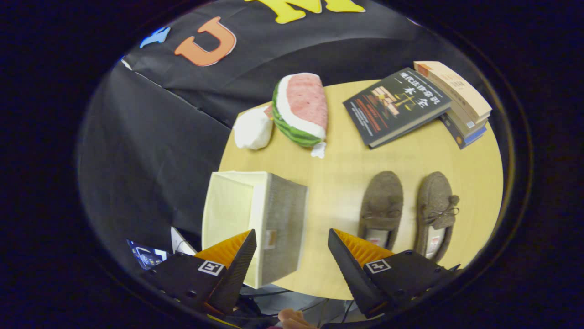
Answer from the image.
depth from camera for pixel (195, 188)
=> 33.7 inches
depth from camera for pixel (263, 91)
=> 25.2 inches
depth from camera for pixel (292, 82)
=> 14.5 inches
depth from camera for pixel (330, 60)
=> 16.5 inches
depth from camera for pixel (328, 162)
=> 14.9 inches
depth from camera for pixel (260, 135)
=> 17.9 inches
